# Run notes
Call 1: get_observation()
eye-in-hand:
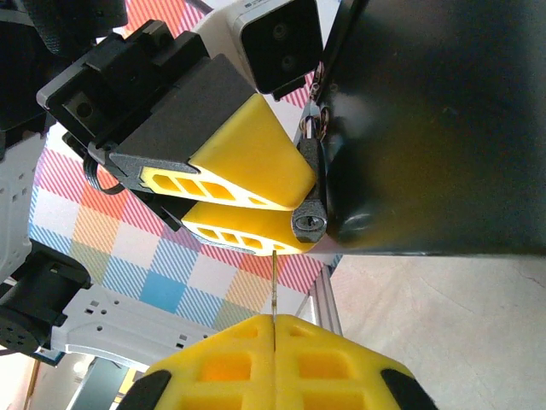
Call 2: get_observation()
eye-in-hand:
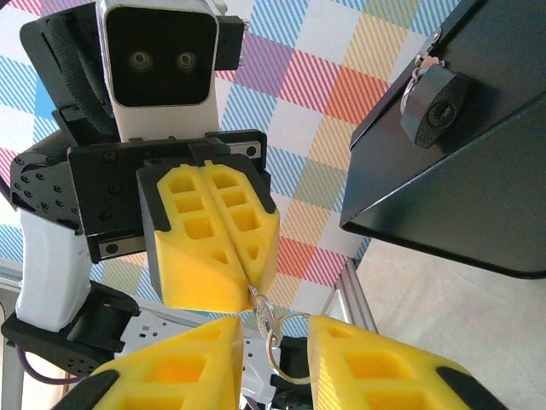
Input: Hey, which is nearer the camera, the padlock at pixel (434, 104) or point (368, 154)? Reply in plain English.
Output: The padlock at pixel (434, 104) is nearer.
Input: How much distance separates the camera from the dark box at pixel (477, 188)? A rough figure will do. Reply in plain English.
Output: The depth is 6 inches.
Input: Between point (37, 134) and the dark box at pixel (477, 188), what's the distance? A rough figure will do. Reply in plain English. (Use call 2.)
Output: 29 inches or so.
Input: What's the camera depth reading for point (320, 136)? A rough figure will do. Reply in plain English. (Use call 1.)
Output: I'd say 6 inches.
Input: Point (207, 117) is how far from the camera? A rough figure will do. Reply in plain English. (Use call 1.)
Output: About 4 inches from the camera.
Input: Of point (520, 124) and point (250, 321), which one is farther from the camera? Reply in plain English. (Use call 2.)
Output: Point (250, 321) is more distant.
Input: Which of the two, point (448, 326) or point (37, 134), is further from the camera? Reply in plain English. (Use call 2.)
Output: It's point (37, 134).
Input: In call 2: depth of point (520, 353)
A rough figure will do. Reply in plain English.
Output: 11 inches.
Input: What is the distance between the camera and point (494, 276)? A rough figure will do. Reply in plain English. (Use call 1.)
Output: Somewhere near 11 inches.
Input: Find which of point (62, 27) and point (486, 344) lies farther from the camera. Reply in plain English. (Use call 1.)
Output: Point (486, 344) is the farther one.
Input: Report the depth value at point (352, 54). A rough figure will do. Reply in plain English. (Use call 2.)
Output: Somewhere near 23 inches.
